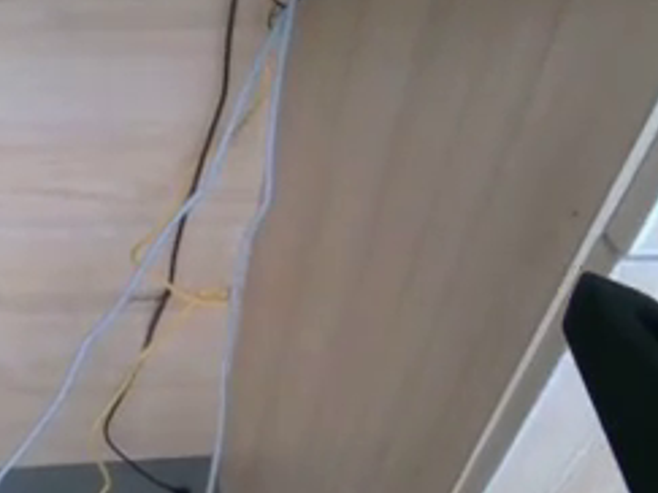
Is the point at x=163, y=66 or the point at x=515, y=17 the nearer one? the point at x=515, y=17
Can you tell how far the point at x=299, y=291 is from the camera? Report lengths in cm. No need to be exact. 79 cm
Give the 3D distance separating the point at x=136, y=123 and the point at x=342, y=407. Report lengths in cm. No need to be exact. 33 cm
